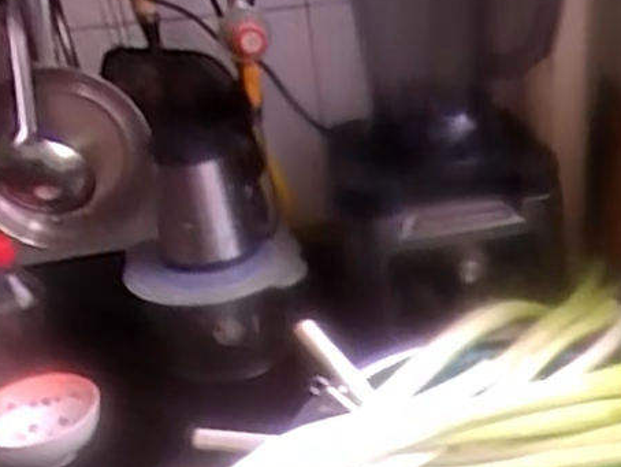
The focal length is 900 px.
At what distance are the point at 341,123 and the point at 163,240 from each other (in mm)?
255

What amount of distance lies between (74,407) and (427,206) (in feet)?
1.324

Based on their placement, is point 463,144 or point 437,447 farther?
point 463,144

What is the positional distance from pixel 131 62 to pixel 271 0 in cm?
19.2

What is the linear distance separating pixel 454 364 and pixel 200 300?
30.3 cm

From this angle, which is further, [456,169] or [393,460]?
[456,169]

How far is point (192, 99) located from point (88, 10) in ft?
0.460

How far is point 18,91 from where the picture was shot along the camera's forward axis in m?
0.930

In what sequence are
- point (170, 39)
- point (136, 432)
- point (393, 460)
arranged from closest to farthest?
point (393, 460)
point (136, 432)
point (170, 39)

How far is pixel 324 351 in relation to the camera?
73.3cm

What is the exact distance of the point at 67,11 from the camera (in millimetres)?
1027

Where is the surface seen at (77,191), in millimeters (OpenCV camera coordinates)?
(-225, -39, 944)

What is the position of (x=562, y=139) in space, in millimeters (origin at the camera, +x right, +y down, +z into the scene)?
(283, -107, 993)

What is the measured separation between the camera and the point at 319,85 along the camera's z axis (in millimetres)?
1119

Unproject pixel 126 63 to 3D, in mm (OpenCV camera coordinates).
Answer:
(-187, -175, 1007)

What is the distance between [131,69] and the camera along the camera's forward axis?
1.011 metres

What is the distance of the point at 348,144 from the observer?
41.80 inches

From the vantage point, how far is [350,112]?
1.076 meters

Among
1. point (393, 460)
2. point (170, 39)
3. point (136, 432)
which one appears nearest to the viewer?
point (393, 460)

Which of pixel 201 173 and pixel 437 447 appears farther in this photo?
pixel 201 173

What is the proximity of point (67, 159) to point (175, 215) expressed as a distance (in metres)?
0.112

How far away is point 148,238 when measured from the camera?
3.286 feet

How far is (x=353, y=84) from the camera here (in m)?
1.063
